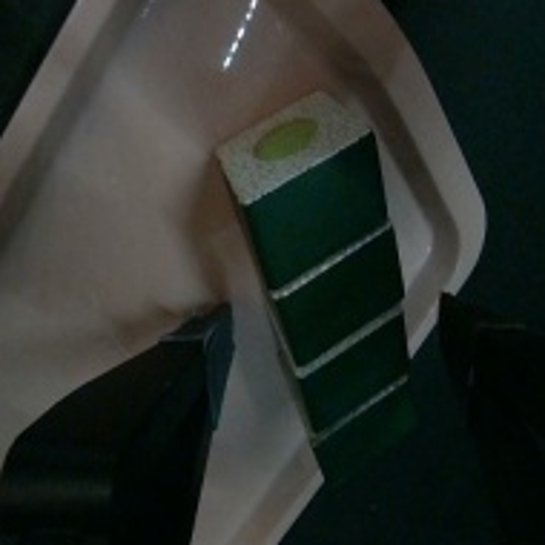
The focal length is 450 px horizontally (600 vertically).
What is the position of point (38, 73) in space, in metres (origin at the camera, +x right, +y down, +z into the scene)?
(-0.058, -0.037, 0.114)

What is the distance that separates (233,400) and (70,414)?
102 millimetres

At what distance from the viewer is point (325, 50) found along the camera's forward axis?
0.452 feet

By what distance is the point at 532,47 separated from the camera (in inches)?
6.63

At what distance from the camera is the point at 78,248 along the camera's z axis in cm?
14.1

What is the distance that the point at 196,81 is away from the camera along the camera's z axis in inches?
5.28

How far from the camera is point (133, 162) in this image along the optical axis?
0.450 ft

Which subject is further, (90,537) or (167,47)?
(167,47)

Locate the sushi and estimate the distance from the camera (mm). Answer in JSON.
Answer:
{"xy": [311, 245], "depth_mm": 122}

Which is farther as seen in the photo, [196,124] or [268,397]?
[268,397]

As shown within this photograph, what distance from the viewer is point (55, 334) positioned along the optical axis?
5.83 inches

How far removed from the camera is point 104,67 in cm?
12.3

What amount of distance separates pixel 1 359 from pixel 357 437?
11.7cm

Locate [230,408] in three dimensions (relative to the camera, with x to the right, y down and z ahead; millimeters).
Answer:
(-17, 42, 185)

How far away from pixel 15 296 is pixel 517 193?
0.656 feet

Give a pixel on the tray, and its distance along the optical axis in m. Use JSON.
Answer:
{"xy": [133, 159], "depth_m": 0.137}

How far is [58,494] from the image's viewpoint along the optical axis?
74 mm

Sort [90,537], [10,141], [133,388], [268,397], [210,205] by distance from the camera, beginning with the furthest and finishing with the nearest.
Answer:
[268,397] → [210,205] → [10,141] → [133,388] → [90,537]

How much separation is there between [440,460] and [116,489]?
0.693 ft
